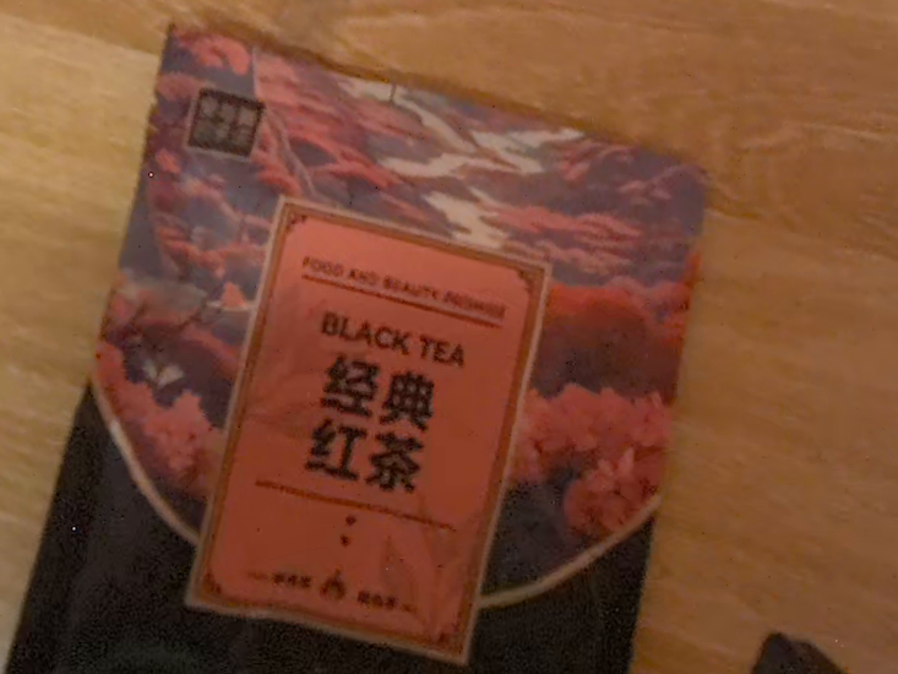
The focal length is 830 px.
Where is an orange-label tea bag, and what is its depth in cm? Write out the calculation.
Location: (397, 324)
Endpoints: (234, 401), (509, 463)
Span in the image = √((509 − 234)² + (463 − 401)²) = 282 px
Actual span ≈ 3.7 cm
Depth = focal length × actual span / span in the image = 830 × 3.7 / 282 = 10.9 cm
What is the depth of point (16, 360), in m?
0.111
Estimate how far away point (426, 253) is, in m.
0.113
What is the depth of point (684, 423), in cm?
11.3
